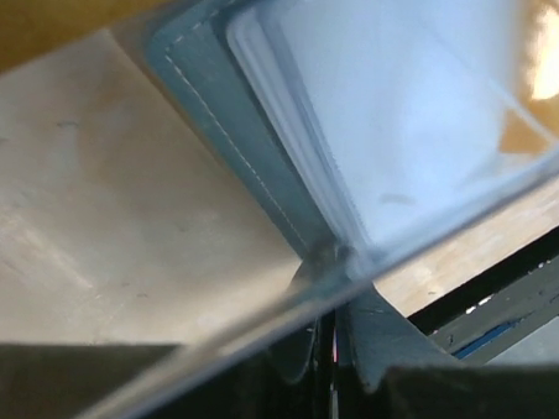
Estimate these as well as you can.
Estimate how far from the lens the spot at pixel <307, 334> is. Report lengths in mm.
84 millimeters

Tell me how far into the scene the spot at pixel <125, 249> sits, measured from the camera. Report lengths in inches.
4.6 inches

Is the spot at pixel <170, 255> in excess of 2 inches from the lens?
Yes

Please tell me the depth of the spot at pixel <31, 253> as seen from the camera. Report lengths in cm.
10.7 centimeters

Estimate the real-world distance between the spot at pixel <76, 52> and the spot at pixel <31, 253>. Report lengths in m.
0.045 meters

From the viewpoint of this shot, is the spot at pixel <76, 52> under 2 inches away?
No

